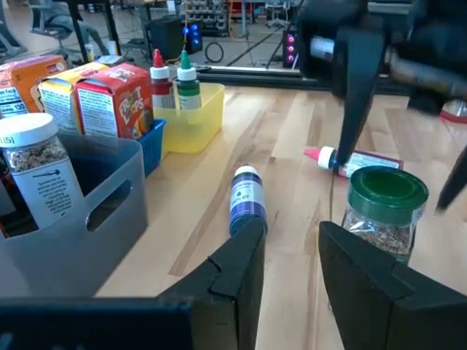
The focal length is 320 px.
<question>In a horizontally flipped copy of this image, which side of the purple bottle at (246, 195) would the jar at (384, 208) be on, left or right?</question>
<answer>left</answer>
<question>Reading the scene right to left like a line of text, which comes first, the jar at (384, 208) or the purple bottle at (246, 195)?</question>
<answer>the jar</answer>
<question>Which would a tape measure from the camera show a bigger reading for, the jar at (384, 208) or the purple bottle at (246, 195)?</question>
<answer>the purple bottle</answer>
